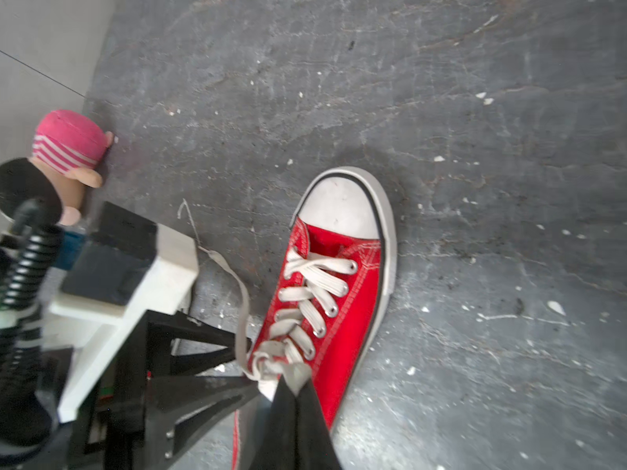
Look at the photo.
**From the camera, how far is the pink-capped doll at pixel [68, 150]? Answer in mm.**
368 mm

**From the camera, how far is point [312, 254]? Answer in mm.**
201 mm

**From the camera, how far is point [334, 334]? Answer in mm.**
184 mm

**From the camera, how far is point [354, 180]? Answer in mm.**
197 mm

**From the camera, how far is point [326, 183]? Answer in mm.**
205 mm

